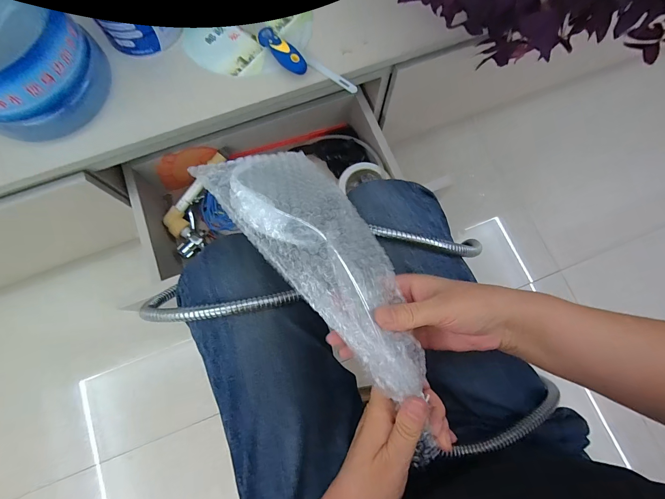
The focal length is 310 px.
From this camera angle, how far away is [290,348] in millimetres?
324

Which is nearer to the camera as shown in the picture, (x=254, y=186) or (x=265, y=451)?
(x=254, y=186)

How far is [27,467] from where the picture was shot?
1307 millimetres

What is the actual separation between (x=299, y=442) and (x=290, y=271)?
185mm

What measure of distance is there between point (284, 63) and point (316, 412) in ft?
1.665

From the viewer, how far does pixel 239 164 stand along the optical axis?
0.274m

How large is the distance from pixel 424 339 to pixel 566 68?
0.904 meters

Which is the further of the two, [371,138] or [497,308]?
[371,138]

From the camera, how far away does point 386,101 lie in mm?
676

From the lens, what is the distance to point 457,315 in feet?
0.809

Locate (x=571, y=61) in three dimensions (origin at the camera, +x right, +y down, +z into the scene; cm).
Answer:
(59.6, -46.8, 78.2)

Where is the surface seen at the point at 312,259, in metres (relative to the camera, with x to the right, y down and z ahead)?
(-0.015, 0.007, 0.234)

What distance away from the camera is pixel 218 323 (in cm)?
30.8

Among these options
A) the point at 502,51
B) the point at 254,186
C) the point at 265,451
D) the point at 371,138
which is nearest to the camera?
the point at 254,186

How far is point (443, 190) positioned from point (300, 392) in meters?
0.981

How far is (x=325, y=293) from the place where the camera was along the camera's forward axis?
232 mm

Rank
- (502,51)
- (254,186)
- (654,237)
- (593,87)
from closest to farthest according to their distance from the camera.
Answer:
1. (254,186)
2. (502,51)
3. (593,87)
4. (654,237)

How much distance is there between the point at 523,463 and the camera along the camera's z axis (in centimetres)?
31.9

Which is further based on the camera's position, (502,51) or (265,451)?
(502,51)

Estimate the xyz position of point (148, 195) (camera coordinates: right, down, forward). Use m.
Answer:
(-0.384, -0.113, 0.656)

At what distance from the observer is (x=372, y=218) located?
1.108 ft

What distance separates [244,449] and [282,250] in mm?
209

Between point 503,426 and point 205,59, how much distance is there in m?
0.658
